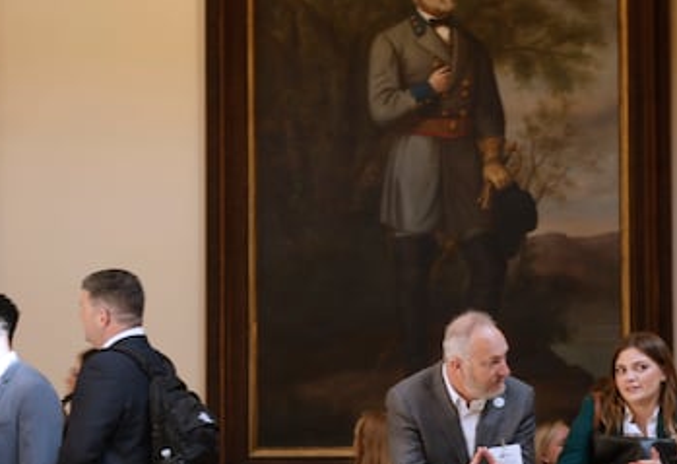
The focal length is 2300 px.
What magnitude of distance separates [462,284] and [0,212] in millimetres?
2524

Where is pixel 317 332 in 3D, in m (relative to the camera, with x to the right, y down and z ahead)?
(-0.11, 0.54, 12.40)

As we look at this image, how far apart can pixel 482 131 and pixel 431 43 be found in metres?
0.55

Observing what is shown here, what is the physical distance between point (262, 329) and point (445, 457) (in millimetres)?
5053

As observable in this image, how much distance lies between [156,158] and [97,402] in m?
5.08

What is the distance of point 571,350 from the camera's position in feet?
40.6

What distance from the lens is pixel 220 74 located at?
12.4 m

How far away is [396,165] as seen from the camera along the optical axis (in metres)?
12.4

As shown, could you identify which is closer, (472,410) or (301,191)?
(472,410)

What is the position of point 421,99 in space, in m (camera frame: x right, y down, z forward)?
(0.45, -0.71, 12.44)

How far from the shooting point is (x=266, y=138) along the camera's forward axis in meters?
12.5

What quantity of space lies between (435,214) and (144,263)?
5.22 feet

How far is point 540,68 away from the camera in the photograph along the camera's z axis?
40.9ft

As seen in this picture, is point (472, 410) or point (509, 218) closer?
point (472, 410)

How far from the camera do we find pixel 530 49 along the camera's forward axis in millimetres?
12471

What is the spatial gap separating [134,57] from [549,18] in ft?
7.43

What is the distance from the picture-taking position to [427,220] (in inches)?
488

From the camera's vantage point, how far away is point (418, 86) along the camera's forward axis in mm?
12437

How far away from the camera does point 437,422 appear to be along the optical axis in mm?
7394

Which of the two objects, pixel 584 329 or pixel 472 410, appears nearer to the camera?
pixel 472 410

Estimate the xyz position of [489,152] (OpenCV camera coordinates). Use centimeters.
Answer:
(82, -43, 1241)
